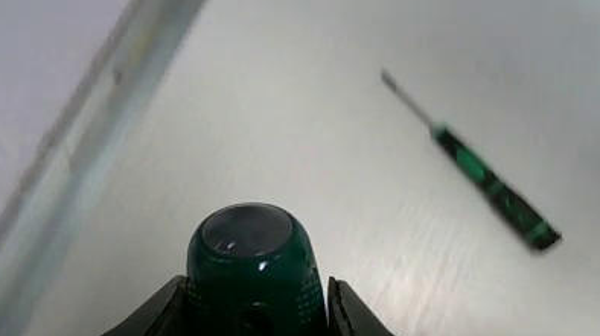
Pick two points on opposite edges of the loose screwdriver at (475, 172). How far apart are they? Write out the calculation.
Real span ≈ 14.5 cm
Opposite edges: (382, 79), (550, 247)
Span in the image = √((550 - 382)² + (247 - 79)²) = 238 px
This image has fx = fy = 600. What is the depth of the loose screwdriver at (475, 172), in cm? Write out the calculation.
Depth = focal length × real span / span in the image = 600 × 14.5 / 238 = 36.6 cm
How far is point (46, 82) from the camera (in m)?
0.369
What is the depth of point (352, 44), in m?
0.383
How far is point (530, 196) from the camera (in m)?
0.368
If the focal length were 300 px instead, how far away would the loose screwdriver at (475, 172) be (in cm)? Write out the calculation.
Depth = focal length × real span / span in the image = 300 × 14.5 / 238 = 18.3 cm
